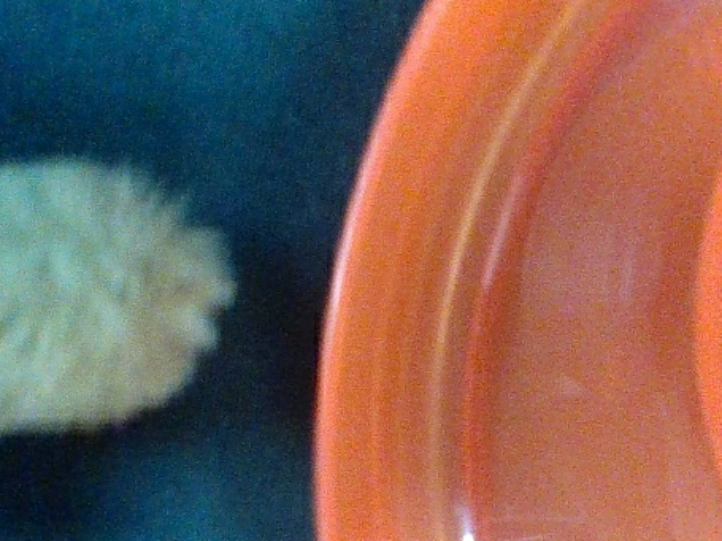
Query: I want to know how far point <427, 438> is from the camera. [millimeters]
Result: 101 millimetres
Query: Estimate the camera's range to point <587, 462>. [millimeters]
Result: 104 millimetres
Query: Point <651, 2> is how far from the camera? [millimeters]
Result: 105 millimetres
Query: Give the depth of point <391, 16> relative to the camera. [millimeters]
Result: 106 millimetres
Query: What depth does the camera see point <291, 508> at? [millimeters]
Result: 105 millimetres
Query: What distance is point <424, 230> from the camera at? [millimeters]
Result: 100 millimetres
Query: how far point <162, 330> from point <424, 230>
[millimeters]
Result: 29 millimetres
